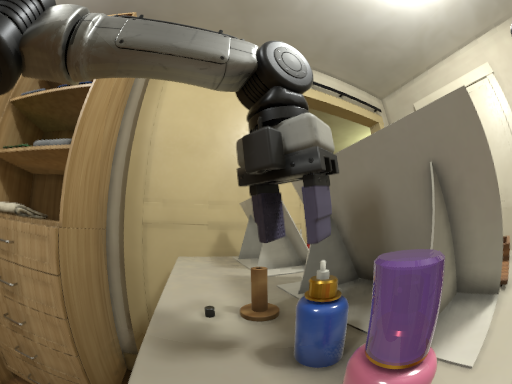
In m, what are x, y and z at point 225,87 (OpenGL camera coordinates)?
(-0.032, 0.109, -0.187)

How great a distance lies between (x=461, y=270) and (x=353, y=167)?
25.7 centimetres

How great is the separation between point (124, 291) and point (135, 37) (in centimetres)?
121.9

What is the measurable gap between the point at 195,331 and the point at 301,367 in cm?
14.5

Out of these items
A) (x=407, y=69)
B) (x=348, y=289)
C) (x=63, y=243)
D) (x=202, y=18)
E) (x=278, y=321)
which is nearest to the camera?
(x=278, y=321)

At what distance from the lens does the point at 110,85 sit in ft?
2.464

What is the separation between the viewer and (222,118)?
117.6 centimetres

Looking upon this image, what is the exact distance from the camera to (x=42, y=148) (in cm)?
47.7

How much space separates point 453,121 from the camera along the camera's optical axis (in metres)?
0.132

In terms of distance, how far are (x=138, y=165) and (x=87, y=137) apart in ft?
1.155

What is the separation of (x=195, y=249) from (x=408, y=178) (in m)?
0.993

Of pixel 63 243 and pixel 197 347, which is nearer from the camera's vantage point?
pixel 197 347

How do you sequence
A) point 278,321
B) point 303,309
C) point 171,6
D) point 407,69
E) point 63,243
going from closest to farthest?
point 303,309
point 278,321
point 63,243
point 171,6
point 407,69

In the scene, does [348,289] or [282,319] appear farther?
[348,289]

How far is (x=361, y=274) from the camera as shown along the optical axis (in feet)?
1.320

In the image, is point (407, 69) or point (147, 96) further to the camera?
point (407, 69)

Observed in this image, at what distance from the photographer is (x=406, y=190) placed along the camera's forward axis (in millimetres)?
230

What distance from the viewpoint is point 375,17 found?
2.978ft

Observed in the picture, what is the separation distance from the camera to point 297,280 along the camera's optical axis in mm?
474

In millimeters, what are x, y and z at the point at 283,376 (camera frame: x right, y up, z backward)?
(25, -166, -124)

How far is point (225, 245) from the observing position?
104.9 centimetres

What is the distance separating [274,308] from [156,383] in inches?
8.57

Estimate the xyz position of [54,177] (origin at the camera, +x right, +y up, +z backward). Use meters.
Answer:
(-1.281, 0.092, -0.802)
